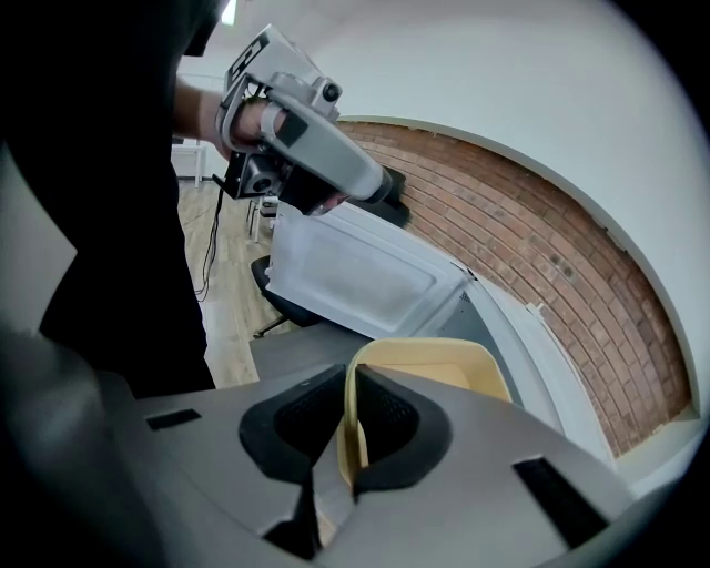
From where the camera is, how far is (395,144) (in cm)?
80.7

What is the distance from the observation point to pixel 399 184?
76.1 cm

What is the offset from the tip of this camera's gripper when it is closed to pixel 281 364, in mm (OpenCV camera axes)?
(-118, 85, 148)

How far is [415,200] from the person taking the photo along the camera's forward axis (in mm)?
786

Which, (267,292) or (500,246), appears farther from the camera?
(267,292)

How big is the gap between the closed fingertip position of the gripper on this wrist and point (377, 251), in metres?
0.193

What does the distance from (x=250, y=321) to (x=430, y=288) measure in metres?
1.105

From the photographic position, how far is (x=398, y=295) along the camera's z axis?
0.306 m

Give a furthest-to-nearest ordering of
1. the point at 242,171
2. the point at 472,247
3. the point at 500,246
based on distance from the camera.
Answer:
1. the point at 472,247
2. the point at 500,246
3. the point at 242,171

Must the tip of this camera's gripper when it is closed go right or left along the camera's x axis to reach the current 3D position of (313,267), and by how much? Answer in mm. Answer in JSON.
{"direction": "left", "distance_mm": 70}

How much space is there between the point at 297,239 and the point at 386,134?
3.519 ft

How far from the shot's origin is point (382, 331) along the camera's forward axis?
0.356 metres

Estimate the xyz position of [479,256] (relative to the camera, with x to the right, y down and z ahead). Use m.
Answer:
(0.522, -0.112, 0.597)

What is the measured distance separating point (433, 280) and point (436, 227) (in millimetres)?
580

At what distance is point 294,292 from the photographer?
339 mm

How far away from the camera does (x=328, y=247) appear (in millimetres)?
275

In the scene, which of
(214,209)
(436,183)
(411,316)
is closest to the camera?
(411,316)

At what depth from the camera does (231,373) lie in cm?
72.7

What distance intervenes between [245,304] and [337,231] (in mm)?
1108

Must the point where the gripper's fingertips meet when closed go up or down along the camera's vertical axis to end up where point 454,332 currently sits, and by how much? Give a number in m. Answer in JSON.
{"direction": "down", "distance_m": 0.059}

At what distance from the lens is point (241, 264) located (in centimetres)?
128.8

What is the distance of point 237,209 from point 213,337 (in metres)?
1.909

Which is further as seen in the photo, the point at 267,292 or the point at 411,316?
the point at 267,292

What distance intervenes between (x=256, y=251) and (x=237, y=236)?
1.117 feet

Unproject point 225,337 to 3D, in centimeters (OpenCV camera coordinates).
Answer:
(-78.4, 33.0, 84.0)

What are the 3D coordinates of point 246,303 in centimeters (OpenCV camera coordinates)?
(-76.4, 14.0, 105.8)

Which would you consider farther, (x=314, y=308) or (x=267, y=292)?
(x=267, y=292)
